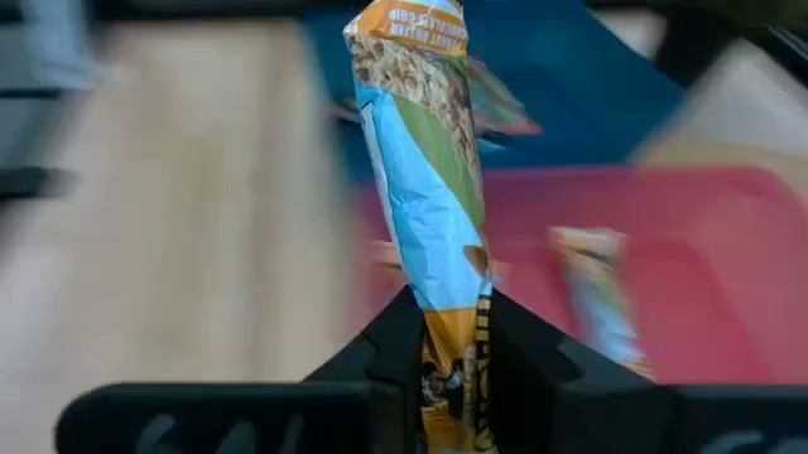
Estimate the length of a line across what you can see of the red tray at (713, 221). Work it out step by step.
Physical size ≈ 11.6 cm
Opposite edges: (646, 168), (646, 352)
Apparent size = 352 - 168 = 184 px
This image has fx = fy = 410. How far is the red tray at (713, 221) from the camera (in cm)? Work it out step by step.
Depth = focal length * physical size / apparent size = 410 * 11.6 / 184 = 25.8 cm
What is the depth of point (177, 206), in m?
0.306
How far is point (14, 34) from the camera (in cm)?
43.8
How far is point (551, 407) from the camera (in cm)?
5.9
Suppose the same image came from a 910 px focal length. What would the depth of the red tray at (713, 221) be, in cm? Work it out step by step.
Depth = focal length * physical size / apparent size = 910 * 11.6 / 184 = 57.4 cm
